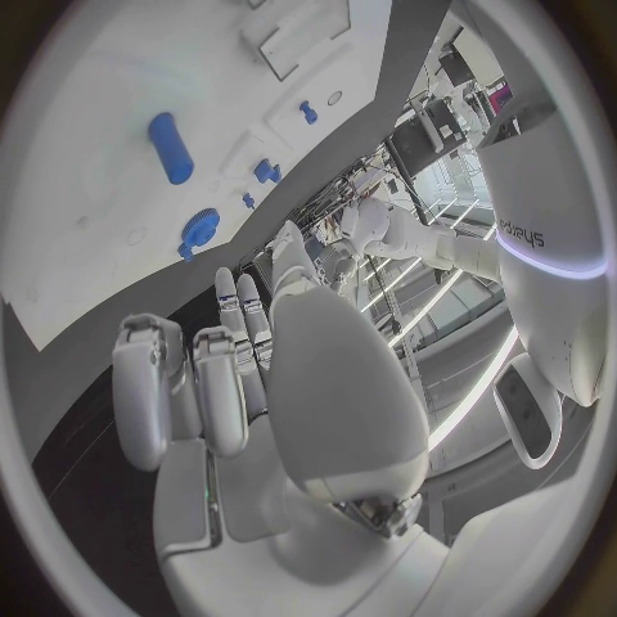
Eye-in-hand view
sensor-to-cylinder at (170, 144) distance - 6.4 cm
farther-by the spot at pixel (320, 203) vs the spot at pixel (206, 161) - 62.8 cm
est. distance the spot at pixel (320, 203) to the cylinder at (170, 144) - 78.1 cm
estimated depth of the spot at pixel (348, 116) - 22.2 cm
